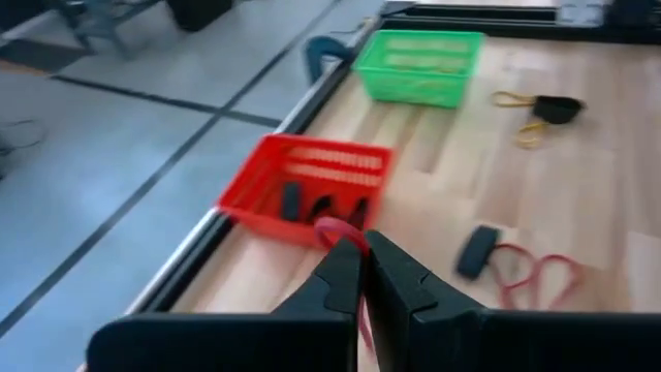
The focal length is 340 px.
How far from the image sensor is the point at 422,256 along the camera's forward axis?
1.032 ft

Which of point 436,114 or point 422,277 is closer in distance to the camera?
point 422,277

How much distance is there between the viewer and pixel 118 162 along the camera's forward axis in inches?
77.68

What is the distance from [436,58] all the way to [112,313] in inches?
58.34

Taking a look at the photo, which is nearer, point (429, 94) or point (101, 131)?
point (429, 94)

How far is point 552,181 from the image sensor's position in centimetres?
34.6

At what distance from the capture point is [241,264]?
34.1 cm

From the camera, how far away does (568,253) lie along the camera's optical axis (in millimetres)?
293

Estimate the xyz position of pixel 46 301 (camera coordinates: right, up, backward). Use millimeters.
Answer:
(-1207, -475, -1399)

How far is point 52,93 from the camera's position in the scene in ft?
9.080

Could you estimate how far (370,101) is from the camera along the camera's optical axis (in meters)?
0.488

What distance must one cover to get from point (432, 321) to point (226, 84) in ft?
8.481

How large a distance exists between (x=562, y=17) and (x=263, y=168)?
1.695 ft

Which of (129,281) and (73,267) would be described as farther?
(73,267)

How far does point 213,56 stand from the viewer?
2733 mm

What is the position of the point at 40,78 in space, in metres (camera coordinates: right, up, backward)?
(-2.664, 1.011, -3.022)

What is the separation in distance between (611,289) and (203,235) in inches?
14.68

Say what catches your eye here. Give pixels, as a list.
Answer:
- red band (341, 233)
